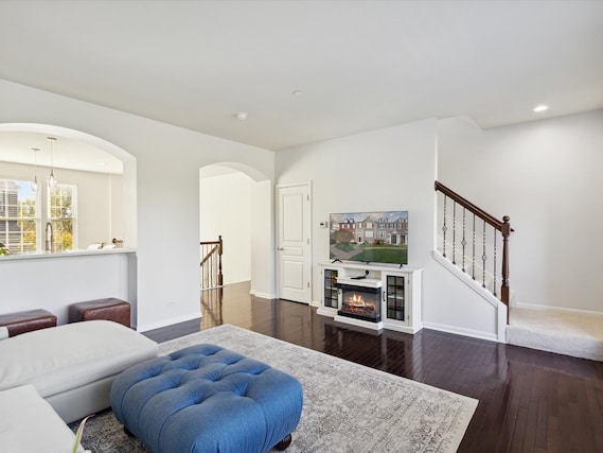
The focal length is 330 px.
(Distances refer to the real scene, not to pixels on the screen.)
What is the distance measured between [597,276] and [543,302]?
0.73 metres

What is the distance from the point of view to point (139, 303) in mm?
4381

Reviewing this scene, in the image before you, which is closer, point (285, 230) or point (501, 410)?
point (501, 410)

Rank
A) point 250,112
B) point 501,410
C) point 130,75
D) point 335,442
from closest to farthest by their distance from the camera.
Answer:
point 335,442 → point 501,410 → point 130,75 → point 250,112

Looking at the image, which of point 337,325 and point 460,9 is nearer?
point 460,9

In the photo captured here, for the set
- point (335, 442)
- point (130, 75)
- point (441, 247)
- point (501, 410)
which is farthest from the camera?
point (441, 247)

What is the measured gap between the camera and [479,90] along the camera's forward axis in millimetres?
3596

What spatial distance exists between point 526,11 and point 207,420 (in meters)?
3.20

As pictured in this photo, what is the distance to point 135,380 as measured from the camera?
207 centimetres

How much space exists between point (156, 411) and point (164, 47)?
2.64 m

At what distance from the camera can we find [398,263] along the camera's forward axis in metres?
4.77

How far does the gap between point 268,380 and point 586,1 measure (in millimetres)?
3181

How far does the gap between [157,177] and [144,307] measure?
1787 millimetres

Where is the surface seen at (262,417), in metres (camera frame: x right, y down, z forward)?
(-0.21, 1.02, 1.76)

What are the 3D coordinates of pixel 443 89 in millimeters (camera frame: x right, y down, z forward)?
(1524, -1467, 3542)

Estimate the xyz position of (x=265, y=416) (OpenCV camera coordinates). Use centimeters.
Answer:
(-20, 103, 178)

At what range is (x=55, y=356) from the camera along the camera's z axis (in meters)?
2.27

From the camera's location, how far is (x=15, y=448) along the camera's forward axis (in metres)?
1.37

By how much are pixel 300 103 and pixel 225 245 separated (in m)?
6.25

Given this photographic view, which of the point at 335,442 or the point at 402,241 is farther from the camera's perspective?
the point at 402,241

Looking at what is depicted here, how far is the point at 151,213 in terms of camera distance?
4.53 meters

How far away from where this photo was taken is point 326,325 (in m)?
4.73

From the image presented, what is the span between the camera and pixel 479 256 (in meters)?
5.25
